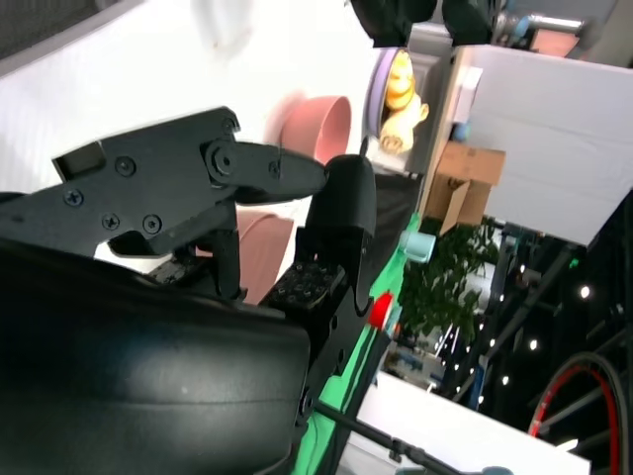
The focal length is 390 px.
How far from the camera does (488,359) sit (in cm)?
511.3

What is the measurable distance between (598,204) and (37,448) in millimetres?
2477

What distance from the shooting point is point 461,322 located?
3.658 meters

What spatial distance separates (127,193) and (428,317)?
12.264 feet

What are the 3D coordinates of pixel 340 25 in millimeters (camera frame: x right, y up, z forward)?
(29, 285, 515)

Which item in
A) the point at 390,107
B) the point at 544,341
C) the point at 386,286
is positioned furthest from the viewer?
the point at 544,341

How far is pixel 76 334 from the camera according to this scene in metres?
0.053

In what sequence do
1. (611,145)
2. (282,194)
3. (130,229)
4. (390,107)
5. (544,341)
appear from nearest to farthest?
(130,229), (282,194), (390,107), (611,145), (544,341)

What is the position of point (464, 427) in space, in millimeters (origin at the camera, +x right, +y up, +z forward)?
(693, -897, 1846)

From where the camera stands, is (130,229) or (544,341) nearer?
(130,229)

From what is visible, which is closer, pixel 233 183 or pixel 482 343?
pixel 233 183

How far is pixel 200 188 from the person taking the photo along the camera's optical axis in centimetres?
9.0

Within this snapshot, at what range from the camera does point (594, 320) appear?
3.965 meters

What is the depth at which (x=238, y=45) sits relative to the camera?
0.337 m

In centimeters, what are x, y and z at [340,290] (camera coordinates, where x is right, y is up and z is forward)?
(0.7, -1.7, 12.9)

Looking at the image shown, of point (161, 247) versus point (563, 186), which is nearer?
point (161, 247)

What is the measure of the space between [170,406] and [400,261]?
43.85 inches

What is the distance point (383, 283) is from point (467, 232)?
9.588 feet

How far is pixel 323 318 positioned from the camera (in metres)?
0.120

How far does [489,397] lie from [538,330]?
113.9 cm

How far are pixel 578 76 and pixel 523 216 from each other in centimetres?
81.6

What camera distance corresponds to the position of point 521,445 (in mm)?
1789

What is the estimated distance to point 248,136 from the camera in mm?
407
